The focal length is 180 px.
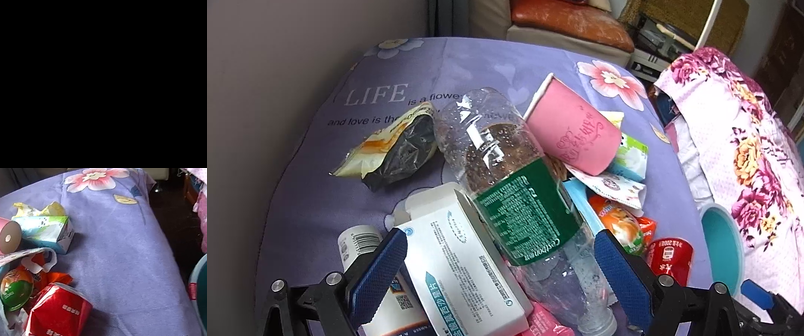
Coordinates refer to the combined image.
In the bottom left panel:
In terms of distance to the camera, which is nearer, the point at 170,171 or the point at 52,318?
the point at 52,318

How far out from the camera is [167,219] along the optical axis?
3.426ft

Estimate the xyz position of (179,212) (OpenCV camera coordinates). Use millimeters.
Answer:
(495, -285, 1066)

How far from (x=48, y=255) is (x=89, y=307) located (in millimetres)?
112

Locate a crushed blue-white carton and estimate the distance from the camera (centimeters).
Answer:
[51, 232], 25.7 centimeters

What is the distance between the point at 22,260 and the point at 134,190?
0.26 m

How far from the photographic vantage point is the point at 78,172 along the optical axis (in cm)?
47.2

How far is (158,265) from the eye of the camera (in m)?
0.23

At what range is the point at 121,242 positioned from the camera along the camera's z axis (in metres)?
0.27

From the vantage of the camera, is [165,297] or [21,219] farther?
[21,219]

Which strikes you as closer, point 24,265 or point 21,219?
point 24,265

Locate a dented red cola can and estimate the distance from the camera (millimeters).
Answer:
(58, 331), 153 millimeters

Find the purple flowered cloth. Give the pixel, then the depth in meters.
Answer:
(125, 283), 0.222 meters

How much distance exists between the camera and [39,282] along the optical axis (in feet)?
0.72

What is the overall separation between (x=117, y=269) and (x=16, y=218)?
21.5 centimetres

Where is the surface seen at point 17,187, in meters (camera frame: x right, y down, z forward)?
(-0.577, -0.478, 1.050)

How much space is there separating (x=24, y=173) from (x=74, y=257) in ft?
3.17

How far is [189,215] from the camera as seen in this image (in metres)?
1.02

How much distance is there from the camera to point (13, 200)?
46.5 centimetres

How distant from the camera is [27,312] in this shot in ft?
0.61
